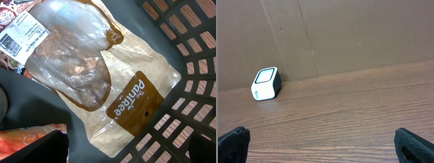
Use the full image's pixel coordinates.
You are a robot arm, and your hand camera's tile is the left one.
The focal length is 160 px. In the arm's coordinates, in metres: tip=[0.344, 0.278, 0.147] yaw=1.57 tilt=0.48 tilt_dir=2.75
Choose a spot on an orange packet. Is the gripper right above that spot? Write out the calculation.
Orange packet: pixel (16, 136)
Going straight down, the gripper lands at: (110, 111)
Error right in the image ≈ -0.097 m
Error up in the image ≈ -0.022 m
Image right, in the arm's axes = (cos(yaw), sin(yaw)) = (cos(1.57), sin(1.57)) = (0.001, 1.000)
Image up, in the arm's axes = (-sin(yaw), cos(yaw)) = (-1.000, 0.001)
Move = error right × image right + error up × image up = -0.097 × (0.001, 1.000) + (-0.022) × (-1.000, 0.001) = (0.022, -0.097) m
New position = tip + move = (0.344, 0.278) + (0.022, -0.097) = (0.366, 0.181) m
Length of the move = √(0.022² + (-0.097)²) = 0.099 m
Lined up (within 0.02 m)? 0.099 ≥ 0.02, so no
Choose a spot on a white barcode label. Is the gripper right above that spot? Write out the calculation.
White barcode label: pixel (19, 39)
Going straight down, the gripper lands at: (110, 111)
Error right in the image ≈ -0.099 m
Error up in the image ≈ 0.080 m
Image right, in the arm's axes = (cos(yaw), sin(yaw)) = (cos(1.57), sin(1.57)) = (0.001, 1.000)
Image up, in the arm's axes = (-sin(yaw), cos(yaw)) = (-1.000, 0.001)
Move = error right × image right + error up × image up = -0.099 × (0.001, 1.000) + 0.080 × (-1.000, 0.001) = (-0.080, -0.099) m
New position = tip + move = (0.344, 0.278) + (-0.080, -0.099) = (0.264, 0.179) m
Length of the move = √((-0.080)² + (-0.099)²) = 0.127 m
Lined up (within 0.02 m)? 0.127 ≥ 0.02, so no
